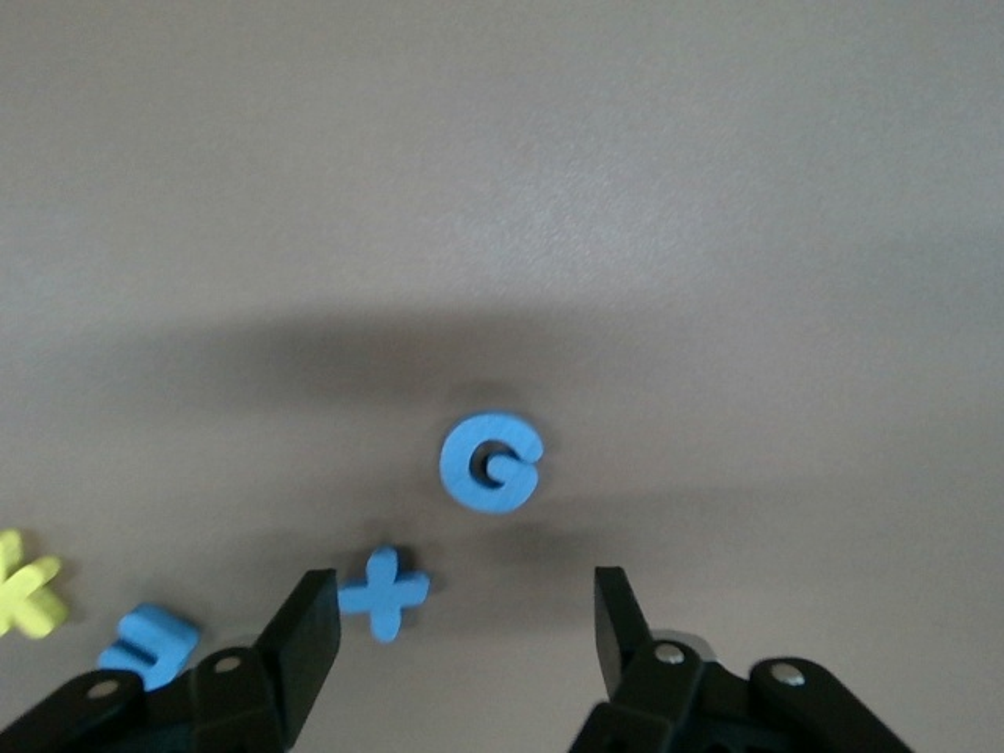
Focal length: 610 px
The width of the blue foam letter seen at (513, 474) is thirty-one millimetres.
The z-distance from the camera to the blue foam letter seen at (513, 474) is one hundred ninety-one millimetres.
